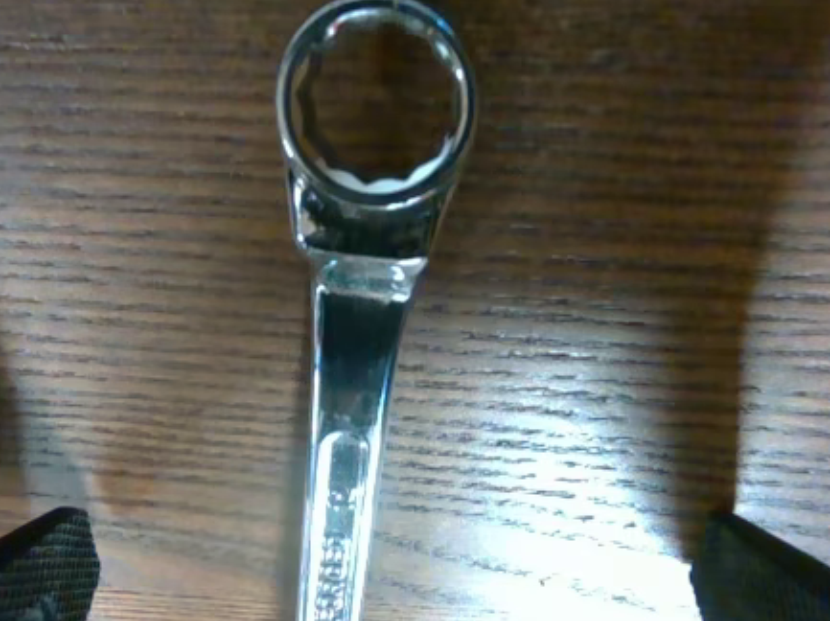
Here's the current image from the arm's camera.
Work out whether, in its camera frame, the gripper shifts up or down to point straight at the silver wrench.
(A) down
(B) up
B
